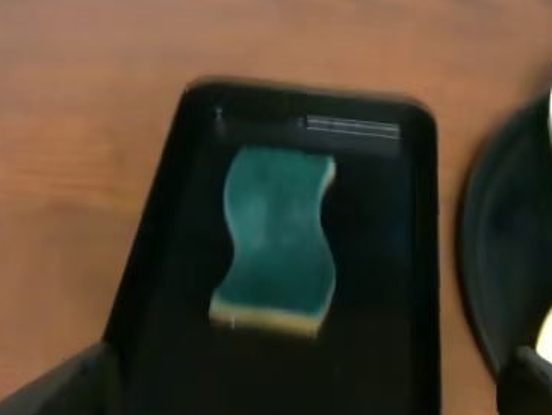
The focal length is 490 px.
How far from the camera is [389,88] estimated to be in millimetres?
407

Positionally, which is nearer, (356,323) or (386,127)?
(356,323)

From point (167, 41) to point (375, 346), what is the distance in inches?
12.31

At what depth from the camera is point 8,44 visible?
0.440m

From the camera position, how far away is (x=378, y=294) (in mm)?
318

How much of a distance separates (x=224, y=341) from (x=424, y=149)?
18.9 cm

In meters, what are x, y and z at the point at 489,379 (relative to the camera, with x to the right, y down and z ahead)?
(0.130, 0.105, 0.291)

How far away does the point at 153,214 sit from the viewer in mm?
327

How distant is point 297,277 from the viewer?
0.998ft

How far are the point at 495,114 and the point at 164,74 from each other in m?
0.278

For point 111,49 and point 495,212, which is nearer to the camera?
point 495,212

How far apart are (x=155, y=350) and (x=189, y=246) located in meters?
0.071

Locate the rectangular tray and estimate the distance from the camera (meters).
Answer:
(386, 309), 0.313 meters

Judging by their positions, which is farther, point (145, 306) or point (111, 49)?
point (111, 49)

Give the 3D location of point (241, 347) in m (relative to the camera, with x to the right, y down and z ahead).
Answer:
(-0.021, 0.086, 0.305)

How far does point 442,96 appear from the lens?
1.318ft

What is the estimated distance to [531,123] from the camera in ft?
1.203

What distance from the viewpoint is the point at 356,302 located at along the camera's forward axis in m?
0.315
